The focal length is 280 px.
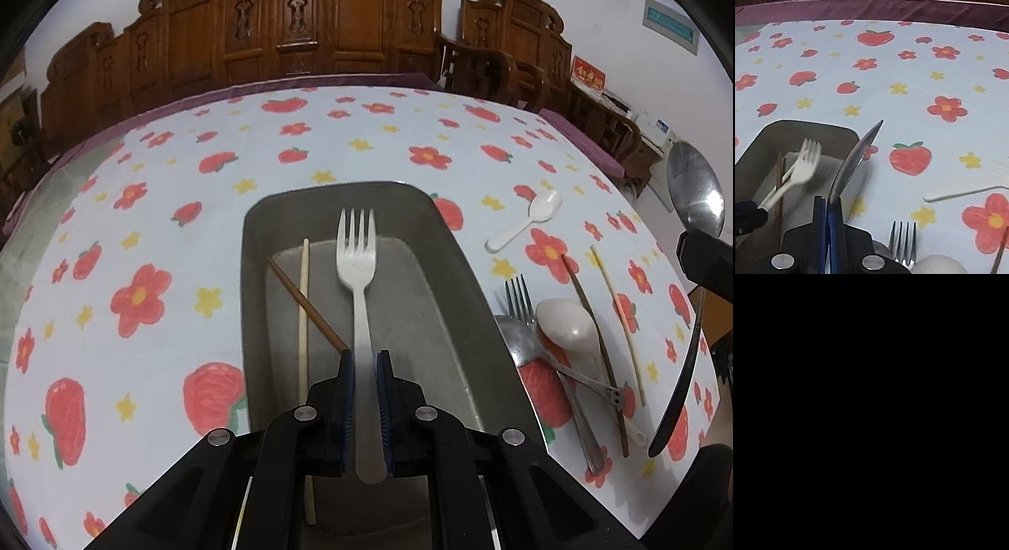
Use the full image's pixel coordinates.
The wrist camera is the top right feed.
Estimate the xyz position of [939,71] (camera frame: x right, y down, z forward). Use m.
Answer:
(0.117, -0.110, 0.461)

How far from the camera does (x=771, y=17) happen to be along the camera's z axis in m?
1.19

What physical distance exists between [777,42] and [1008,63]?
0.53 m

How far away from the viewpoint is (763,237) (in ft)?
0.86

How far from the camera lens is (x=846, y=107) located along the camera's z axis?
41.4 centimetres

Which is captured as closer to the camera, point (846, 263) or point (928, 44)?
point (846, 263)

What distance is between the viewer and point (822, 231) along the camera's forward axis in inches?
3.73

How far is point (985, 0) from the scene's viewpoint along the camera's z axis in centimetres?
104.3

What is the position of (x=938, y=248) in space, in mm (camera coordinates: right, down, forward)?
(65, 104, 246)

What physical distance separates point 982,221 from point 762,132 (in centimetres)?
26.0

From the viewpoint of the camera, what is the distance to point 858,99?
16.76 inches

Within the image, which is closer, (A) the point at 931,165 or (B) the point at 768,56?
(A) the point at 931,165

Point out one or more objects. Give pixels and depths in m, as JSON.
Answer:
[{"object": "metal spoon", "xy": [851, 162], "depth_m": 0.145}]

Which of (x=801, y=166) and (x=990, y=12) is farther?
(x=990, y=12)

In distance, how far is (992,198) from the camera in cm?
27.8

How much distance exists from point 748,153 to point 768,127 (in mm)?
42

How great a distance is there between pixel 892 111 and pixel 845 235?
1.023 ft

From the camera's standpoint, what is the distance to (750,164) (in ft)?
0.96
